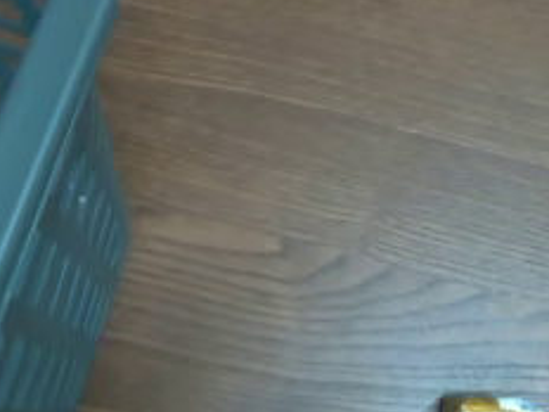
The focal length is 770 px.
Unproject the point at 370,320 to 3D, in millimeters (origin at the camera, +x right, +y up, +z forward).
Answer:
(59, -70, 463)

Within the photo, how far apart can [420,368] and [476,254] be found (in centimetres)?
8.1

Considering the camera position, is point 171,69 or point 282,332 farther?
point 171,69

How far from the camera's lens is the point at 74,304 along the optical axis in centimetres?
35.7

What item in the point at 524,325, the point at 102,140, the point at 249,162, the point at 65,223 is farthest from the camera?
the point at 249,162

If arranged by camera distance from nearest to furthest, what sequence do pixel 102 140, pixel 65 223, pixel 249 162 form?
pixel 65 223, pixel 102 140, pixel 249 162

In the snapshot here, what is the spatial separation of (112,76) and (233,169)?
0.094 m

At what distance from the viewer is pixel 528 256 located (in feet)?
1.549

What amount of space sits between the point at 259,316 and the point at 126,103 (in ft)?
0.510

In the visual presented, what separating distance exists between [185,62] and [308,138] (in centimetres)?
9.0

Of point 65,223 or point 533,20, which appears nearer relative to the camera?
point 65,223

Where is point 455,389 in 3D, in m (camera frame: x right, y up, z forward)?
(0.109, -0.111, 0.450)

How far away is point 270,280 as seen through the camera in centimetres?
47.2

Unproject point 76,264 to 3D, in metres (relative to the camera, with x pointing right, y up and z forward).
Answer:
(-0.080, -0.025, 0.338)

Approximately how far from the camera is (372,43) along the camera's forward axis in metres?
0.515

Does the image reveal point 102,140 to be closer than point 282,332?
Yes

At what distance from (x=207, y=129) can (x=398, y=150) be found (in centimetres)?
12.0

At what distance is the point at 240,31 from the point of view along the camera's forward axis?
519 mm

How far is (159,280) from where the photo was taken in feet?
1.555

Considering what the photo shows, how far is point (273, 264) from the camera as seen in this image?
18.71 inches

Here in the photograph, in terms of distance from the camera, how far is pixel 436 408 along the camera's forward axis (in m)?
0.447

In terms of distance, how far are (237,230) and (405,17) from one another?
18.2 centimetres

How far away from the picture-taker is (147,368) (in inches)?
18.09
